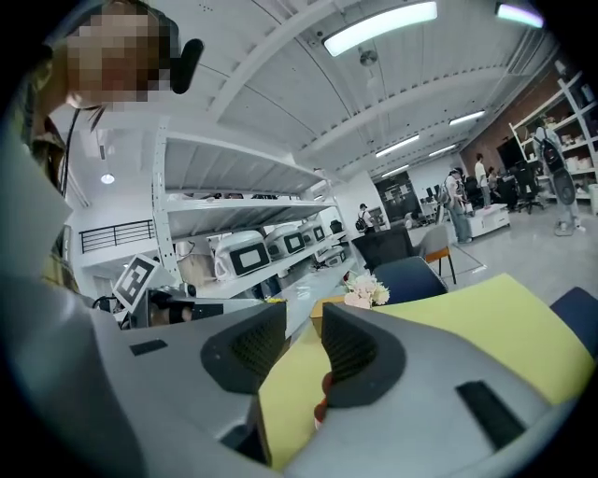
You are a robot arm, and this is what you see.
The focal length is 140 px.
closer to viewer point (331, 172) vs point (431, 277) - Point (431, 277)
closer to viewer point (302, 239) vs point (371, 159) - Point (302, 239)
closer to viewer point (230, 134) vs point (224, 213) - Point (224, 213)
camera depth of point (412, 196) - 435cm
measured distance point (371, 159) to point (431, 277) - 478cm
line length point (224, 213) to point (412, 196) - 587cm
